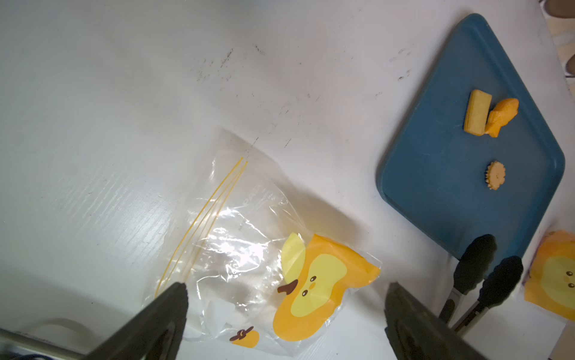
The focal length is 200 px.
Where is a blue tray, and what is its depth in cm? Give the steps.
Pixel: (435, 193)
Endpoints: (434, 240), (521, 79)
Apparent size = sqrt((521 - 434)**2 + (240 - 79)**2) = 183 px
True size ~ 27.6 cm
Depth = focal length * true size / apparent size = 200 * 27.6 / 183 = 30.2 cm
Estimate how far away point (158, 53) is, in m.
0.174
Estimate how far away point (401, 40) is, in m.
0.247
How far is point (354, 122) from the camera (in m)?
0.241
